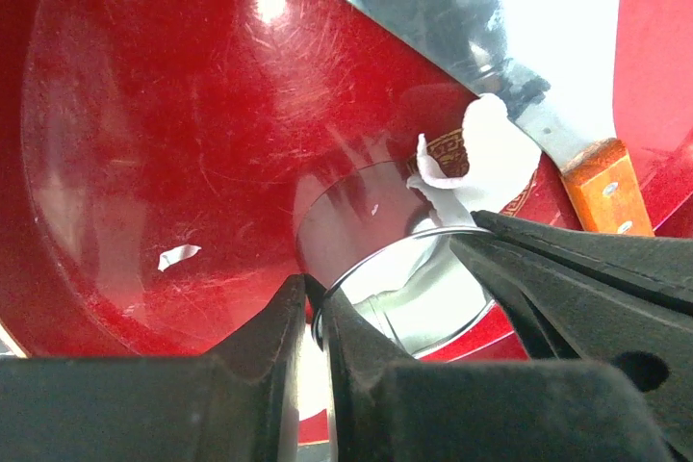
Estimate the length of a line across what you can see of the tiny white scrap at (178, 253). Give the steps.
Physical size: about 1.4 cm
Edge pixels: (158, 264), (194, 245)
Apparent size = sqrt((194 - 158)^2 + (264 - 245)^2) = 41 px
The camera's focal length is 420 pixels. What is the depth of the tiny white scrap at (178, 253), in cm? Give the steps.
Depth = focal length * physical size / apparent size = 420 * 1.4 / 41 = 14.3 cm
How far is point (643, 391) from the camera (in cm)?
7.1
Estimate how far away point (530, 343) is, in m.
0.122
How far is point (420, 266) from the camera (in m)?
0.163
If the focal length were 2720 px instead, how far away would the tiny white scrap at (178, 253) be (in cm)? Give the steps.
Depth = focal length * physical size / apparent size = 2720 * 1.4 / 41 = 92.9 cm
